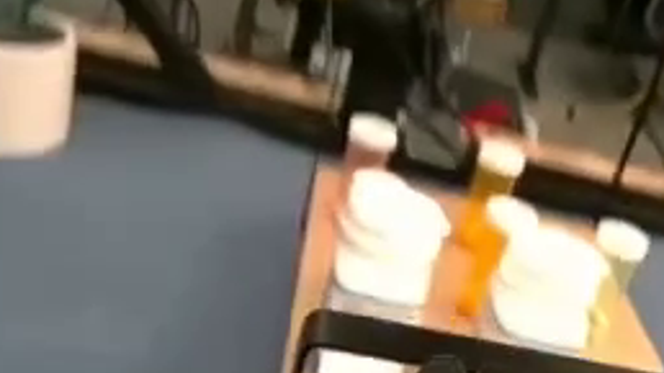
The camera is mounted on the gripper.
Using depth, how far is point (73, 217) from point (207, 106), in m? About 0.206 meters, straight-line.
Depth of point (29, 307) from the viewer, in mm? The depth is 433 millimeters.
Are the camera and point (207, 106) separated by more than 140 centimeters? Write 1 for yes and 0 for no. 0
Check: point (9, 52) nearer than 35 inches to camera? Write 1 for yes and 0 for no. 1
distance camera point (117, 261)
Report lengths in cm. I'd estimate 49.1 centimeters.
